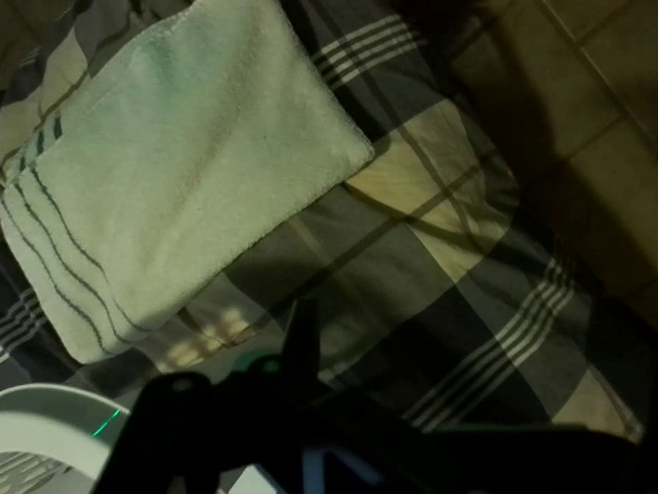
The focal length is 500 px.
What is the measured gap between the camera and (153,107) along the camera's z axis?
0.441m

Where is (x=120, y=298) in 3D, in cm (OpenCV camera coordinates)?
(-18.9, 4.7, 47.2)

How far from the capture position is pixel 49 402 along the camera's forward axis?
24.4 cm

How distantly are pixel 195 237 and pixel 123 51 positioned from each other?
0.193m

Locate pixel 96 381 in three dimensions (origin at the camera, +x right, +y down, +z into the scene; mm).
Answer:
(-238, 138, 536)

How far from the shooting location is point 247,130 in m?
0.438

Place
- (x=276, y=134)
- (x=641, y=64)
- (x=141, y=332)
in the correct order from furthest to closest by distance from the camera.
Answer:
(x=641, y=64), (x=141, y=332), (x=276, y=134)

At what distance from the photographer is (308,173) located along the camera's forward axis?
0.441 m

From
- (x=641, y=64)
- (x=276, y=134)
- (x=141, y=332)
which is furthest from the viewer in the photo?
(x=641, y=64)

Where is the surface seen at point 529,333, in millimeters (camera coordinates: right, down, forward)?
(188, 81, 460)

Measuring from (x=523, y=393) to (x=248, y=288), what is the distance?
10.51 inches

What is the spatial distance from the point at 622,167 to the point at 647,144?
60mm

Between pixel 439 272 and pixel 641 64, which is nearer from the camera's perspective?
pixel 439 272

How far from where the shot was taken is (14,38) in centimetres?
130.5

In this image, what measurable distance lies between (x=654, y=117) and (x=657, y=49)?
0.124m

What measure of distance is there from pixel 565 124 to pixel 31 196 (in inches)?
36.28

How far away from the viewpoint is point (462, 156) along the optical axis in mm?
500

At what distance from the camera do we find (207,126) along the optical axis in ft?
1.412

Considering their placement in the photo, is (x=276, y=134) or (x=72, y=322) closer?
(x=276, y=134)

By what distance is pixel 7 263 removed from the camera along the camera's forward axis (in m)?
0.554

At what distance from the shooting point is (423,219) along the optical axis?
0.469m

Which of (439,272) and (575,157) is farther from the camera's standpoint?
(575,157)

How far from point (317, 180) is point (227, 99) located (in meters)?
0.101
